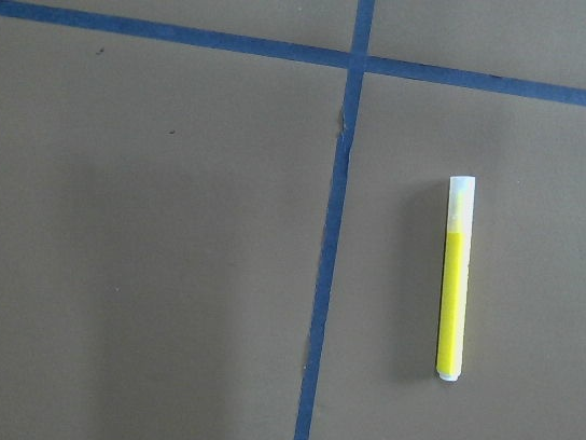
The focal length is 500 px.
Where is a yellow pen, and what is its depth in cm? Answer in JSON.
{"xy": [455, 277], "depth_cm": 32.3}
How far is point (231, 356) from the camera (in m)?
0.332
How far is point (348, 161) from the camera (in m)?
0.322
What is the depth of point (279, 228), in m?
0.325
